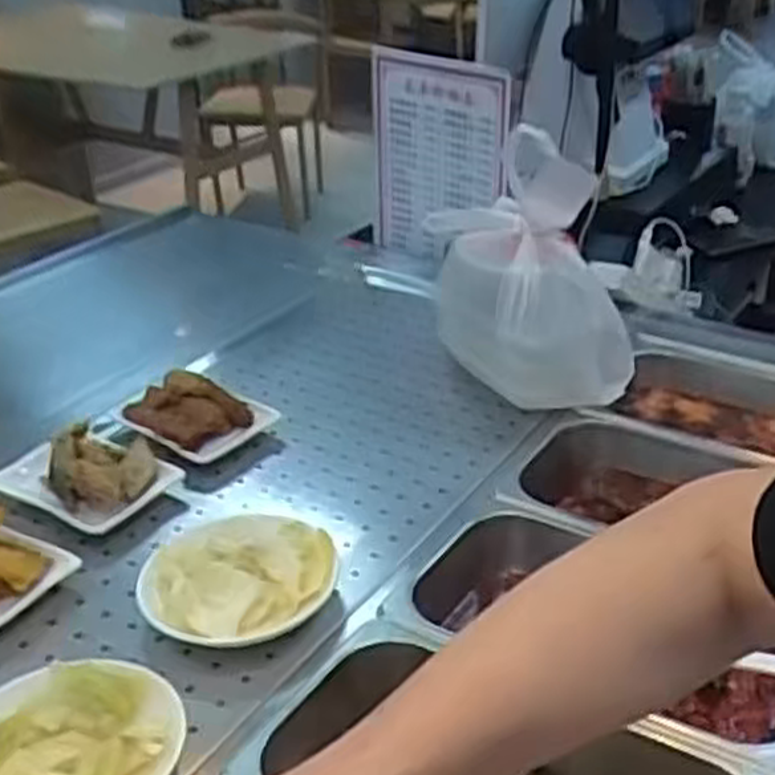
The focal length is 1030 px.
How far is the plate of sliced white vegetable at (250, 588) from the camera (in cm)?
77.7
